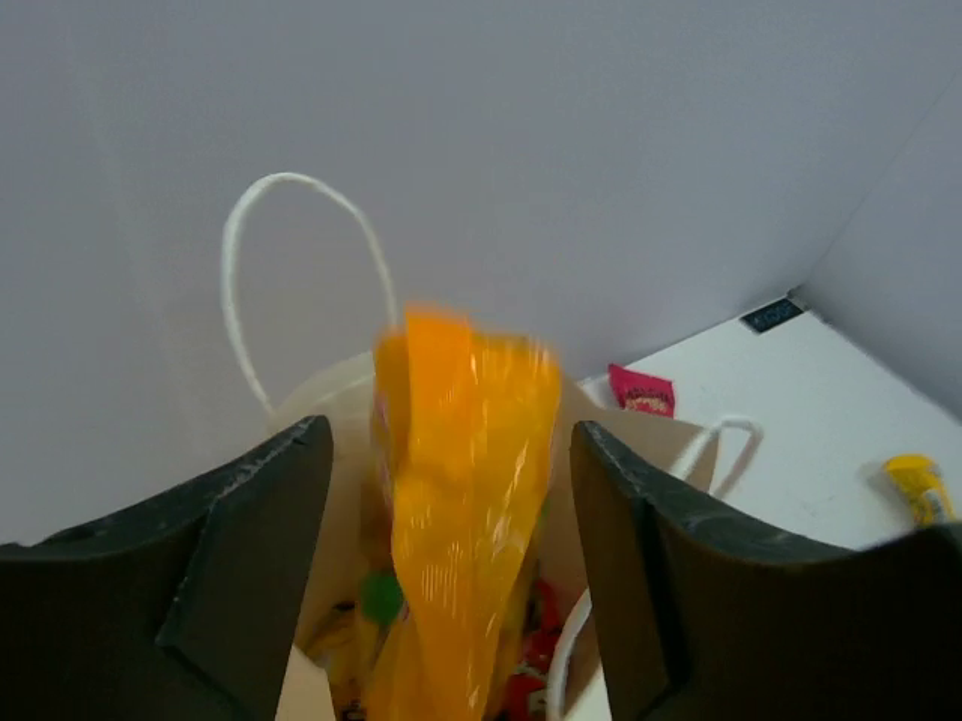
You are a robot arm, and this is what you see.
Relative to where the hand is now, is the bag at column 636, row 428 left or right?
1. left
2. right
2. right
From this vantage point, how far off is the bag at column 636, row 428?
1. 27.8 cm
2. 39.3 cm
1. 27.8 cm
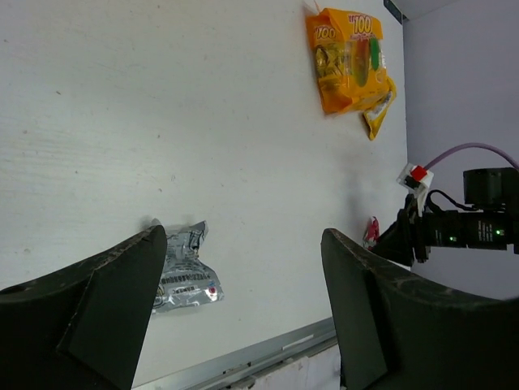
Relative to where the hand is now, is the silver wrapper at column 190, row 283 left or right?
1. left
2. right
1. left
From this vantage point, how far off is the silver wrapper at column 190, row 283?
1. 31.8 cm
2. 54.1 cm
1. 31.8 cm
